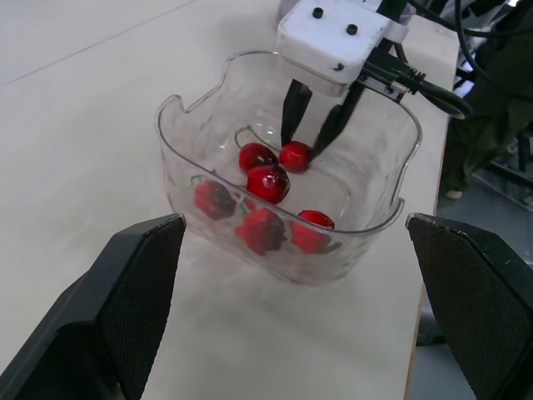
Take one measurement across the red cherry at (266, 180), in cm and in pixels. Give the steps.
Real size: about 3.2 cm
Endpoints: (249, 171), (287, 191)
Size in the image = sqrt((287 - 249)^2 + (191 - 171)^2) = 43 px
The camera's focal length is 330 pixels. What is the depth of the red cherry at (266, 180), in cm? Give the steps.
Distance = focal length * real size / size in the image = 330 * 3.2 / 43 = 24.6 cm
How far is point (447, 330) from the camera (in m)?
0.079
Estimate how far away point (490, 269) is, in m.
0.065
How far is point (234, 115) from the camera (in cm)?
29.1
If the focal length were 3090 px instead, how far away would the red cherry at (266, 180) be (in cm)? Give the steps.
Distance = focal length * real size / size in the image = 3090 * 3.2 / 43 = 230.0 cm
